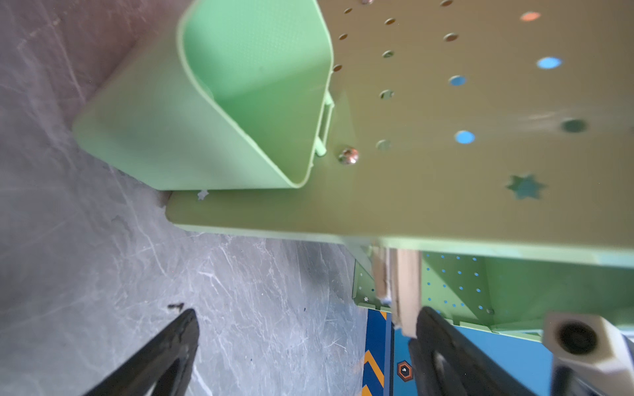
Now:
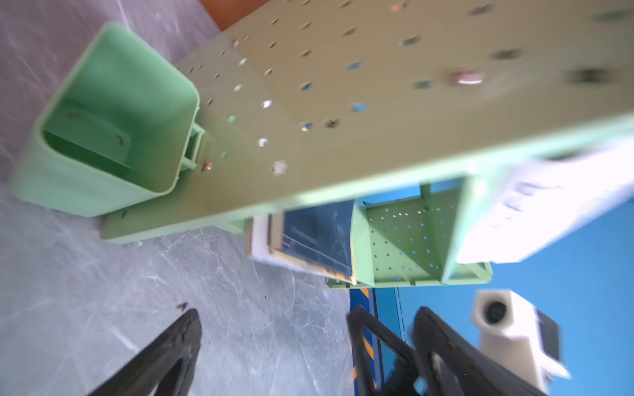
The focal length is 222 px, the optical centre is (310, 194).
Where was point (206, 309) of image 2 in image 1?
[253, 319]
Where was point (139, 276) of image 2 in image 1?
[196, 271]
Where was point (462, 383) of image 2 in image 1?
on the gripper
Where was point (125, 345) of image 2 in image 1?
hidden
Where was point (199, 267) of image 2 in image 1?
[253, 268]
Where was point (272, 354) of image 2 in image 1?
[302, 375]
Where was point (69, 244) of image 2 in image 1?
[130, 220]
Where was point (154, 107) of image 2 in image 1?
[268, 61]
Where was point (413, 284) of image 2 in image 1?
[456, 324]
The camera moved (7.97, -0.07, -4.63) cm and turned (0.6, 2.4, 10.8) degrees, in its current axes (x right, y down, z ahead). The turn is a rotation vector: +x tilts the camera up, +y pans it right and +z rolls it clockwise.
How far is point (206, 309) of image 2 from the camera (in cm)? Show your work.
Same point in image 1: (253, 319)
Lens distortion: small, but non-square pixels can throw off triangulation
Depth ≈ 25.9 cm
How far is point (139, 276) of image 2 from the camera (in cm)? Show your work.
Same point in image 1: (196, 271)
Lens distortion: small
Without the rotation = (196, 271) rotated by (-0.6, -2.4, -10.8) degrees = (201, 297)
Parallax in x = 201 - 139 = 62 px
Pixels from centre = 201 - 310 = -109 px
Depth = (focal length · move right - pixels from centre · move ahead) / parallax = (222 · 7.97 - (-109) · (-4.63)) / 62 = (1769.34 - 504.67) / 62 = 1264.67 / 62 = 20.4 cm
